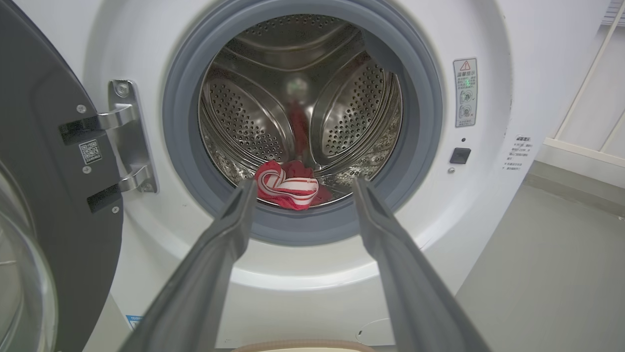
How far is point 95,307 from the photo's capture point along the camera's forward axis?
10.47 inches

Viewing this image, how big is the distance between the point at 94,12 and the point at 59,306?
0.28 m

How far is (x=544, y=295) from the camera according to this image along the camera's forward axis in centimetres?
70.4

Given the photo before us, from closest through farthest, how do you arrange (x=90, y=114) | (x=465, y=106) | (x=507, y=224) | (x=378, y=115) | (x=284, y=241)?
(x=90, y=114) < (x=465, y=106) < (x=284, y=241) < (x=378, y=115) < (x=507, y=224)

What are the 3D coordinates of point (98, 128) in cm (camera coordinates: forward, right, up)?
(23.7, -21.6, 4.8)

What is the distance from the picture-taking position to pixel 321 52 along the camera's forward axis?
600 mm

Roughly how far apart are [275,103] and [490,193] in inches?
20.26

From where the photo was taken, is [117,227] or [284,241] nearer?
[117,227]

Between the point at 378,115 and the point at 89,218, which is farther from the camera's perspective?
the point at 378,115

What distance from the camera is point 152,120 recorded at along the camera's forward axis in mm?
281

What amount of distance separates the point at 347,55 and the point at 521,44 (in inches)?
16.69

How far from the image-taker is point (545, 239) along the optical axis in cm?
92.1

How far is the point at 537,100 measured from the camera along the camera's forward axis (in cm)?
27.8

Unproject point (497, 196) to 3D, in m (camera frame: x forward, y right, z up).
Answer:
(0.345, 0.262, -0.029)

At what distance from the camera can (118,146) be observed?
0.934 ft

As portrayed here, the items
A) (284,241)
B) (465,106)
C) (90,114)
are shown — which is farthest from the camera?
(284,241)

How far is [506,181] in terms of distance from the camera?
0.33 meters

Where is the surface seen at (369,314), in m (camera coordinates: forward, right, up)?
(0.470, 0.108, -0.265)

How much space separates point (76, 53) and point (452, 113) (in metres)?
0.41

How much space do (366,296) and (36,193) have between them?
0.46m

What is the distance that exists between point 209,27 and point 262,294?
394 millimetres

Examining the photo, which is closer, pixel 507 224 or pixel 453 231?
pixel 453 231

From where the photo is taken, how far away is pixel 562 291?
2.342 feet
